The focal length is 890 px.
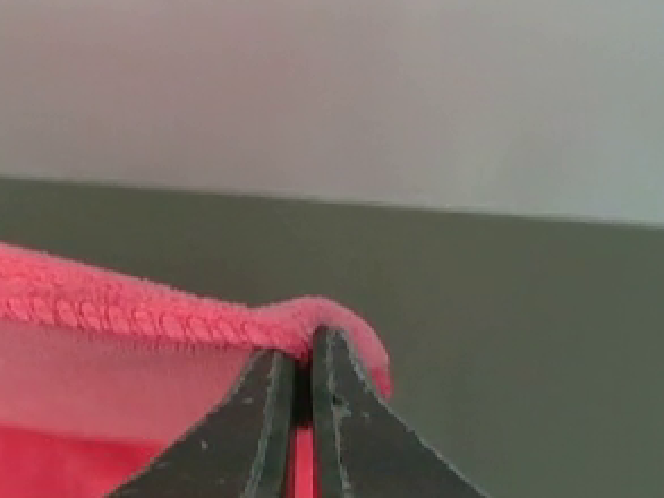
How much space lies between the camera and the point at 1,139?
0.422 metres

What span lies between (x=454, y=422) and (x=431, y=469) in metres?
0.288

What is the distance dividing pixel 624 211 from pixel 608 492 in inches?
5.02

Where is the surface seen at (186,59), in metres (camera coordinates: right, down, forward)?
(-0.058, -0.076, 0.356)

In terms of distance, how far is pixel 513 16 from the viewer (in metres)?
0.313

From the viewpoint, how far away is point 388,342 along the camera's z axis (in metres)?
0.388

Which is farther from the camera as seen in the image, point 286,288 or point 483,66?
point 286,288

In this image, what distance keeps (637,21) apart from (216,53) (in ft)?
0.519

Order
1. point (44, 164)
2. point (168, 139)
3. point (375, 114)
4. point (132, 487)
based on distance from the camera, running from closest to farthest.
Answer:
point (132, 487) < point (375, 114) < point (168, 139) < point (44, 164)

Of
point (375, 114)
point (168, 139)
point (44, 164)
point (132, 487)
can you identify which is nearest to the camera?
point (132, 487)

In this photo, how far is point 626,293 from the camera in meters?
0.394

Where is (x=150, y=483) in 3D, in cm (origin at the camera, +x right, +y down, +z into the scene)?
(-1.7, 2.2, 8.4)

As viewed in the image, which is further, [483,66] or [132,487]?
[483,66]

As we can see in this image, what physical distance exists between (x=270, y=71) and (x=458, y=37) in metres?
0.077

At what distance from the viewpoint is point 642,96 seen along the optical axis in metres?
0.338

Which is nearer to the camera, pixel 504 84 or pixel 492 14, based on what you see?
pixel 492 14

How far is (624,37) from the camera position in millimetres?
314

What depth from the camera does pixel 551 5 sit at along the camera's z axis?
30.6 centimetres

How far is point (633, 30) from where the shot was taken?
1.020 ft

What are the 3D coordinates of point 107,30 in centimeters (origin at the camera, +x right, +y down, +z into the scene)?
(-8.8, -8.6, 34.6)

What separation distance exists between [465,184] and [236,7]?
0.136m

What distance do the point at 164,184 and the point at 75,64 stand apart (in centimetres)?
8.6

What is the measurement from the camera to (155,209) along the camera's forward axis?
1.417 ft
